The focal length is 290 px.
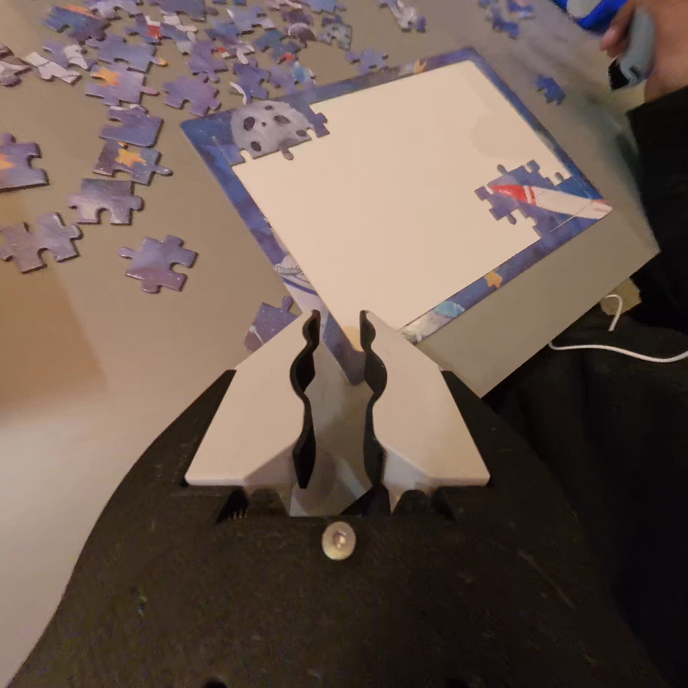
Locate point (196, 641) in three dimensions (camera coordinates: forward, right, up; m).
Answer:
(0.040, -0.020, -0.041)

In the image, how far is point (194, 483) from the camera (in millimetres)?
63

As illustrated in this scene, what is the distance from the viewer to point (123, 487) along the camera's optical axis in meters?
0.062

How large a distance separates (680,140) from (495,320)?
0.788ft

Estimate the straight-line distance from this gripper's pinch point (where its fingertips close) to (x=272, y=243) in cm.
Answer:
7.8

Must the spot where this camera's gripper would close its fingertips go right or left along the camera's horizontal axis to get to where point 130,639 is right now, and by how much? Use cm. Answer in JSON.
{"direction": "left", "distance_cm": 2.9}

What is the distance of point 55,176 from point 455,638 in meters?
0.270

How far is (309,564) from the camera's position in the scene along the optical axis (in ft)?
0.155

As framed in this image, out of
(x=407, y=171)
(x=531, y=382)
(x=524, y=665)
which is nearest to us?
(x=524, y=665)

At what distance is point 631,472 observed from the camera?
0.155 metres

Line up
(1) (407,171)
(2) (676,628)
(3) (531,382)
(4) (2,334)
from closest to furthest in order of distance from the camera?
(2) (676,628), (4) (2,334), (3) (531,382), (1) (407,171)

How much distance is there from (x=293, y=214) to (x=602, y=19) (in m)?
0.483

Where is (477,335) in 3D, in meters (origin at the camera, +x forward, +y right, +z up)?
(0.202, 0.093, 0.006)

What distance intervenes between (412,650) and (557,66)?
1.620ft

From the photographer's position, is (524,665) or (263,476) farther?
(263,476)

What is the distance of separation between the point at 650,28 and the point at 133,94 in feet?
1.328

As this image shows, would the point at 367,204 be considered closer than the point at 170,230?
No

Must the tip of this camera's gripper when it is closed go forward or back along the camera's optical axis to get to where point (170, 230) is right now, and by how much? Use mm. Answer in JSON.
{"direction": "forward", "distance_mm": 25}

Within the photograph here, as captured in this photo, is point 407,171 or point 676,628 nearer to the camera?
point 676,628

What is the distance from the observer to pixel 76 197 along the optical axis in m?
0.171

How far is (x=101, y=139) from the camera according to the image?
0.185 m

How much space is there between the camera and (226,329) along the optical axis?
0.553 feet

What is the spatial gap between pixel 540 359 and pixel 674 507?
104 mm

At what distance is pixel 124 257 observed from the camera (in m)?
0.168

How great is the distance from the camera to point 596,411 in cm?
18.2

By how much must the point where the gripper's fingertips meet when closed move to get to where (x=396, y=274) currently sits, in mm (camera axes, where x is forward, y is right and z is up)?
(49, 37, 34)

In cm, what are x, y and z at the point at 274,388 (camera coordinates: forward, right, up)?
(8.8, -2.1, -1.4)
